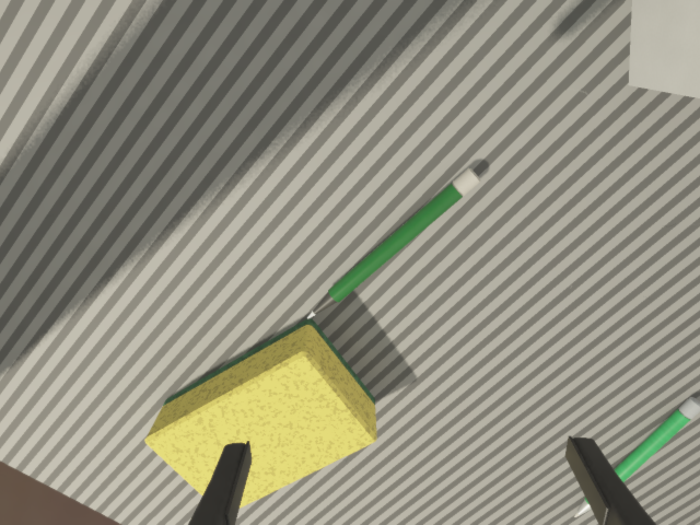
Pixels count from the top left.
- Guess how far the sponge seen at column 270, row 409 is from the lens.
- ~28.0 cm
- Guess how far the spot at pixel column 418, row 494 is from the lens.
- ~35.6 cm
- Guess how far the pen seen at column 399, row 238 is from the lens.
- ~26.6 cm
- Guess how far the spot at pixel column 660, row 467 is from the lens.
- ~34.4 cm
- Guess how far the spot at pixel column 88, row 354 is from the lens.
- ~31.0 cm
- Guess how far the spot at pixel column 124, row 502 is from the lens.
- ~36.1 cm
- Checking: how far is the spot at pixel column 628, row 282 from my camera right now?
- ~28.6 cm
